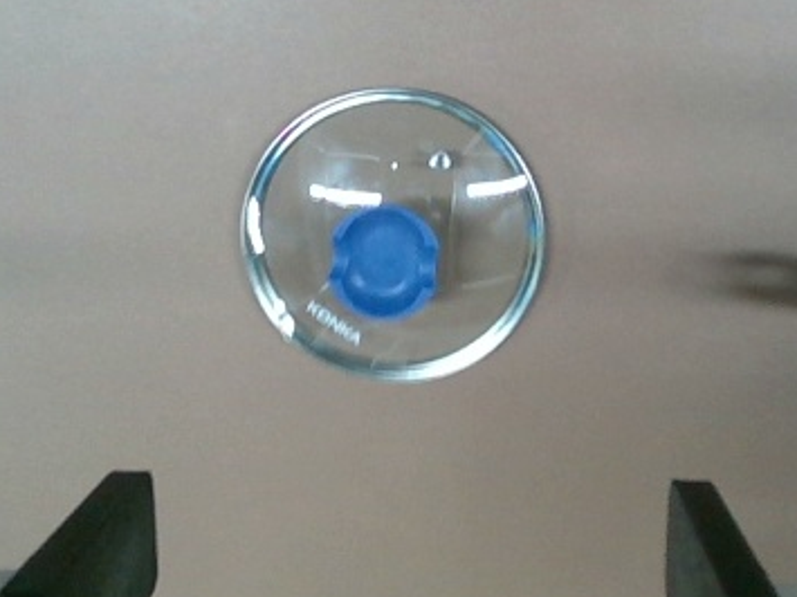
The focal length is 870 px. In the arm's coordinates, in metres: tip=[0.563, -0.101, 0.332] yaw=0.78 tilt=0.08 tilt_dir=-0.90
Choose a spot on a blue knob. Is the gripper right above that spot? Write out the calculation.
Blue knob: at (387, 248)
Where the gripper would land: (454, 209)
Offset right in the image ≈ -0.033 m
Offset up in the image ≈ -0.011 m
Image right, in the arm's axes = (cos(yaw), sin(yaw)) = (cos(0.78), sin(0.78)) = (0.711, 0.703)
Image up, in the arm's axes = (-sin(yaw), cos(yaw)) = (-0.703, 0.711)
Move = offset right · image right + offset up · image up = -0.033 · (0.711, 0.703) + (-0.011) · (-0.703, 0.711) = (-0.016, -0.031) m
Goal = tip + move = (0.563, -0.101) + (-0.016, -0.031) = (0.547, -0.132) m
Distance to move = √((-0.016)² + (-0.031)²) = 0.035 m
Lined up (within 0.02 m)? 0.035 ≥ 0.02, so no
